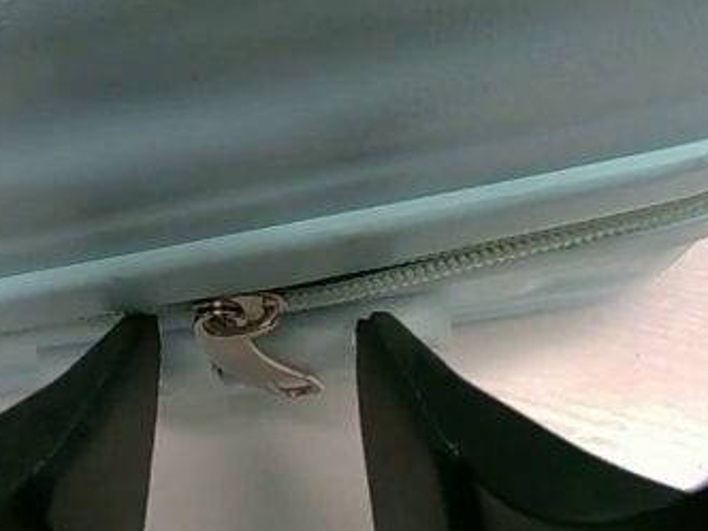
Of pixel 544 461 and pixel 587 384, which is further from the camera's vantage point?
pixel 587 384

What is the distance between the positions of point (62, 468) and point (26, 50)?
4.2cm

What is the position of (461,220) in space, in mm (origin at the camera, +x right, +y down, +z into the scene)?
(14, -6, 116)

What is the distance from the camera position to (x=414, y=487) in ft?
0.307

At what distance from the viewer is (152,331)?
0.439 feet

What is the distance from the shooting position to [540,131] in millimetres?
104

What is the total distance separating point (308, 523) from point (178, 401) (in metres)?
0.051

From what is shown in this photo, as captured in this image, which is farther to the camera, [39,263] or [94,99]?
[39,263]

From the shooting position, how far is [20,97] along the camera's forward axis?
8.8cm

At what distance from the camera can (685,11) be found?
89 millimetres

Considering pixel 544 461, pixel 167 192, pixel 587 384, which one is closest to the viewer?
pixel 544 461

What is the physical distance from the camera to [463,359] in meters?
0.244

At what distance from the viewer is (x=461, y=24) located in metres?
0.086

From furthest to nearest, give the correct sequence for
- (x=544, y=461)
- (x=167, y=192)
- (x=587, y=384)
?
(x=587, y=384) → (x=167, y=192) → (x=544, y=461)

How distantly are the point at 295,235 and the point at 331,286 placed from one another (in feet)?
0.076

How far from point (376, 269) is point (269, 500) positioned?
12.9cm

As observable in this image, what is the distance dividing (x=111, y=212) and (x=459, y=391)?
0.051 meters

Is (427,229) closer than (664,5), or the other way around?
(664,5)

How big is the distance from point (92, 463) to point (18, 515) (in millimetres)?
23

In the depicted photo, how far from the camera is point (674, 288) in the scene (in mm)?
241

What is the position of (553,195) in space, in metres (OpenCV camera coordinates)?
(0.026, -0.009, 0.113)

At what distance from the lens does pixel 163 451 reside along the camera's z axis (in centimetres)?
24.8

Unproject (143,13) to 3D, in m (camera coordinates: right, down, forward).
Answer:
(-0.021, -0.025, 0.079)
